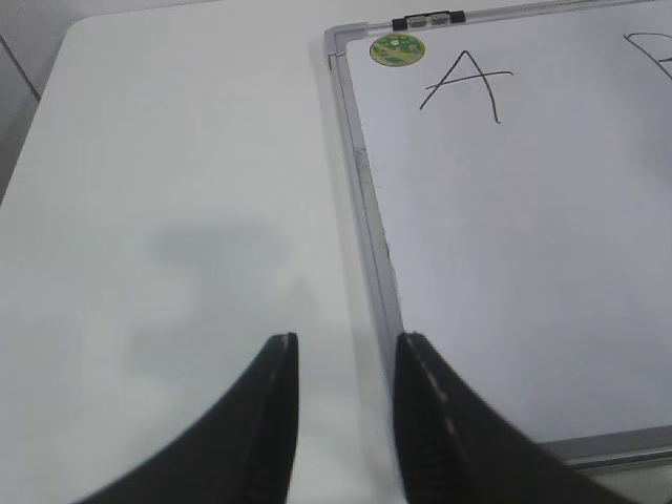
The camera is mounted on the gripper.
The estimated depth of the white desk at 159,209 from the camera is 427 millimeters.
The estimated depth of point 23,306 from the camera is 382 millimeters.
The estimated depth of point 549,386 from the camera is 313 millimeters.
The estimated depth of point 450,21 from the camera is 543 millimeters.
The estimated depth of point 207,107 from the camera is 498 millimeters.
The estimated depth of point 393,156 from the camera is 436 millimeters.
